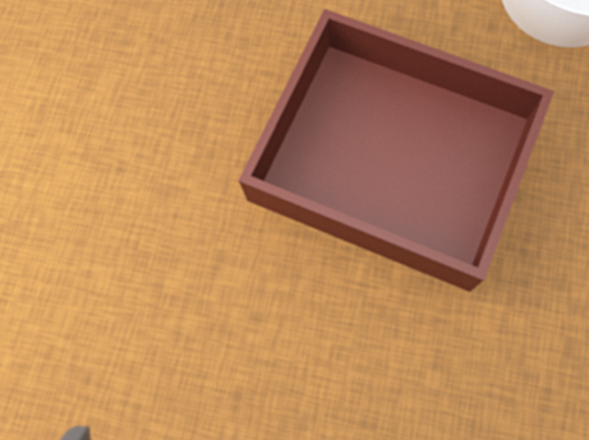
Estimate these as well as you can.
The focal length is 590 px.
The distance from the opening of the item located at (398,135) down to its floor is 0.035 m.
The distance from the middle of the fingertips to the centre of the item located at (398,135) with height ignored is 0.185 m.
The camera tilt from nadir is 18 degrees.
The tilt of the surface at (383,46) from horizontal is 90 degrees.
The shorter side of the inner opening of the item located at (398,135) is 0.131 m.
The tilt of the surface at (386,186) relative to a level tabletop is 0 degrees.
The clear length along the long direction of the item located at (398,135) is 0.159 m.
